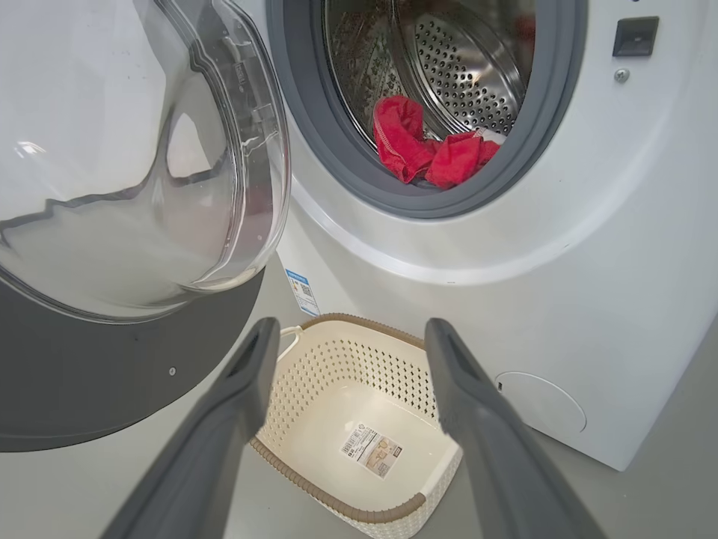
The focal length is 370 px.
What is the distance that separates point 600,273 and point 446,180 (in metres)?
0.181

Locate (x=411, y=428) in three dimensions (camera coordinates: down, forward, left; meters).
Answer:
(0.226, 0.528, -0.074)

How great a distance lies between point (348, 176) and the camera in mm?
471

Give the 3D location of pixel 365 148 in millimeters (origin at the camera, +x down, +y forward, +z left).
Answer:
(-163, 496, -7)

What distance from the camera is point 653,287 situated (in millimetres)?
287

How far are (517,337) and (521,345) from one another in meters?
0.012

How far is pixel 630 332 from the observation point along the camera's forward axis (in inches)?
12.59

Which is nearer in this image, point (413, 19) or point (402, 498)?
point (402, 498)

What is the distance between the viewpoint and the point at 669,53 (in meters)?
0.220

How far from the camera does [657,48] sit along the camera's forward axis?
223 mm

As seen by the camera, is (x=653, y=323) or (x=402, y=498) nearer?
(x=653, y=323)

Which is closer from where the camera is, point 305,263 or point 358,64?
point 358,64

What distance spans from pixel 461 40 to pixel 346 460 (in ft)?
2.205

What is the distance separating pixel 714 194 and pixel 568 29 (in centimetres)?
14.0

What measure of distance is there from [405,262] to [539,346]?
0.179 meters

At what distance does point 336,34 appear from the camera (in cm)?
47.9

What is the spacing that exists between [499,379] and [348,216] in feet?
0.933

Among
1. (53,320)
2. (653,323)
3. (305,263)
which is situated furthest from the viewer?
(305,263)

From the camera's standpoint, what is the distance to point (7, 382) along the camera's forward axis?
0.188 m

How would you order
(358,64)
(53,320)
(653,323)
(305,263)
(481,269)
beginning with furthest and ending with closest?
(305,263)
(358,64)
(481,269)
(653,323)
(53,320)

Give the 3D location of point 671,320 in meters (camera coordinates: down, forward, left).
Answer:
(0.039, 0.292, -0.242)

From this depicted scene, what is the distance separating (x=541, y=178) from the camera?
1.037ft

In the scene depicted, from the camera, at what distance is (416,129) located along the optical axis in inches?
19.58
